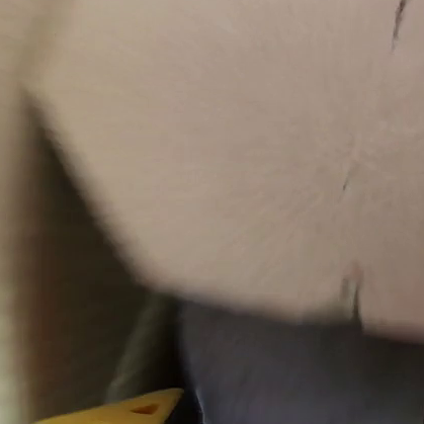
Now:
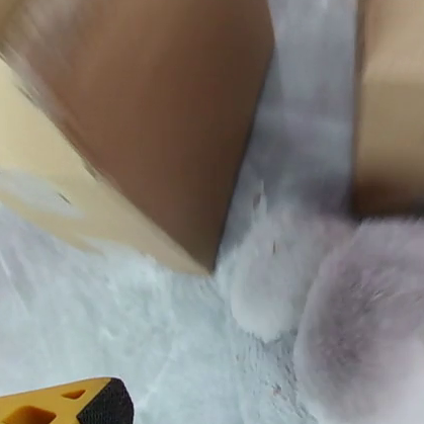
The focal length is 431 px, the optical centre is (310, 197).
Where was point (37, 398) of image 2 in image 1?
on the gripper
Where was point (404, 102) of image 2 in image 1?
out of view
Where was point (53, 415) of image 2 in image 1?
on the gripper
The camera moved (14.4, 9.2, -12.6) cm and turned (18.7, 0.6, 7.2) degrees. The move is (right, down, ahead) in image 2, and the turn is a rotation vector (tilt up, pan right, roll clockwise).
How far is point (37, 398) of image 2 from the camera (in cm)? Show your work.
Match in image 1: it moves with the camera, so can't triangulate
Depth ≈ 7.0 cm
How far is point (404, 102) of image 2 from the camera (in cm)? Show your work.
Match in image 1: out of view, so can't triangulate
Depth ≈ 18.5 cm
